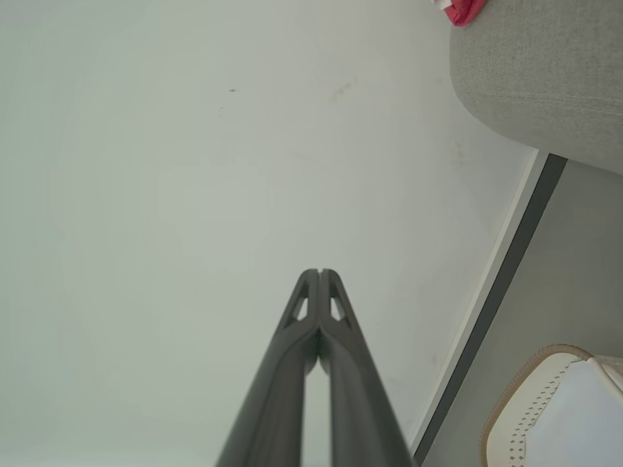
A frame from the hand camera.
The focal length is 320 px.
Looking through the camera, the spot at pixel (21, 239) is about five hundred seventy-four millimetres away.
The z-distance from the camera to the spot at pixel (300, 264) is six hundred twenty-nine millimetres.
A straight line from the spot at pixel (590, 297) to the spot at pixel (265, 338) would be six hundred twenty-four millimetres long.
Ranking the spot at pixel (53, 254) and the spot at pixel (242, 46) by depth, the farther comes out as the spot at pixel (53, 254).
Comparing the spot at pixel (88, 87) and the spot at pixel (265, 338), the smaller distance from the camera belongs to the spot at pixel (88, 87).
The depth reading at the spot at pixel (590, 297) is four hundred eighty-six millimetres.
